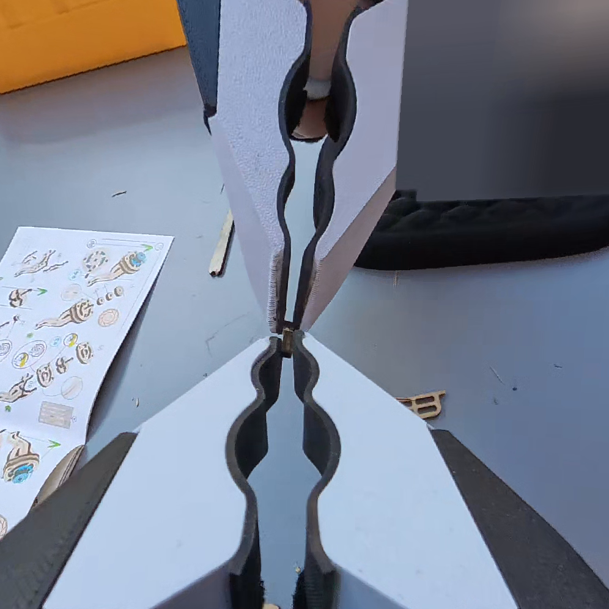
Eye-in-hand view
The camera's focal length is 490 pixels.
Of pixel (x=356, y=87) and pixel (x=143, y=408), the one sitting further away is pixel (x=143, y=408).
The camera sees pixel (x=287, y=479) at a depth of 23.8 cm.
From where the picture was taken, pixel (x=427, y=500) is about 7.7 cm away.
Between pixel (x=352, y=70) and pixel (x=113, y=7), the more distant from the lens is pixel (x=113, y=7).
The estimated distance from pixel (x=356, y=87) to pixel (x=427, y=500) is 12.1 cm.
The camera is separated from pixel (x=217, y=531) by 7.0 cm.
